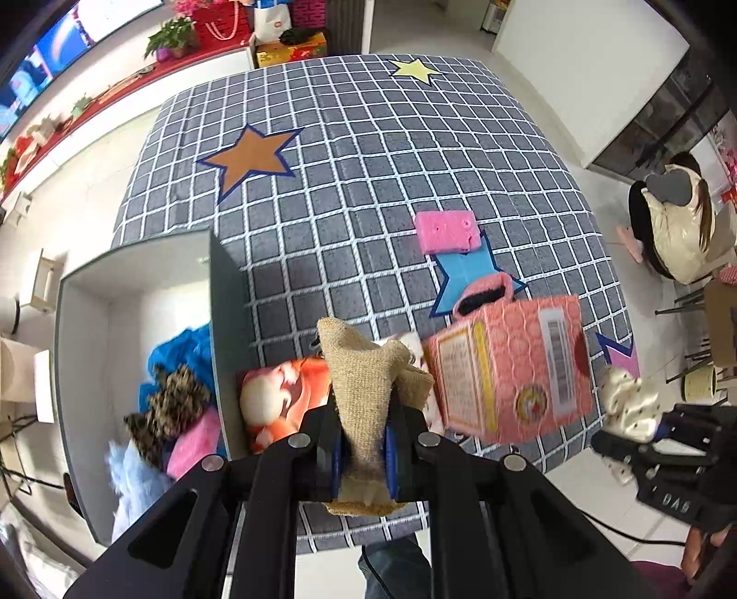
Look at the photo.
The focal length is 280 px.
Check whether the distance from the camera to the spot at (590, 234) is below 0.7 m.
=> yes
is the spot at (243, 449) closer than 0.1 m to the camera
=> no
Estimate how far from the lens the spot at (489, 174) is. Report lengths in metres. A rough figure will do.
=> 0.34 m
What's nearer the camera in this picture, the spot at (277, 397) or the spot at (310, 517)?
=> the spot at (277, 397)
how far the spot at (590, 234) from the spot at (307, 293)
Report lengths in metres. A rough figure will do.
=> 0.43 m
